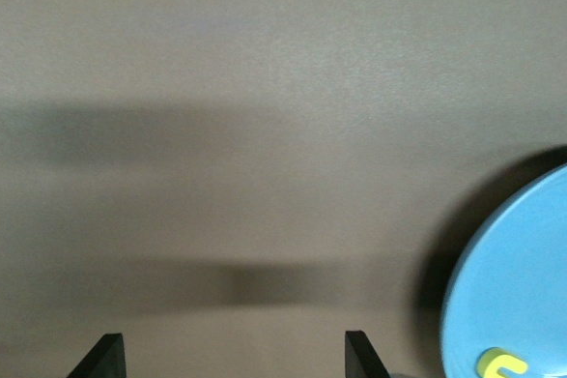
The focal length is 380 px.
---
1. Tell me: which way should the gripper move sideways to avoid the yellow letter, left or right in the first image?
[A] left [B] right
[A]
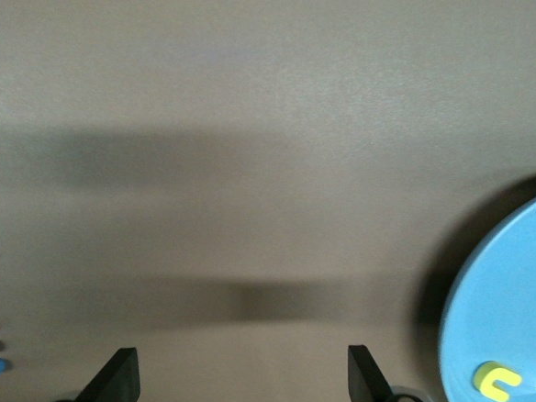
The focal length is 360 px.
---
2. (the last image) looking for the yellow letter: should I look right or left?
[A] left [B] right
[B]
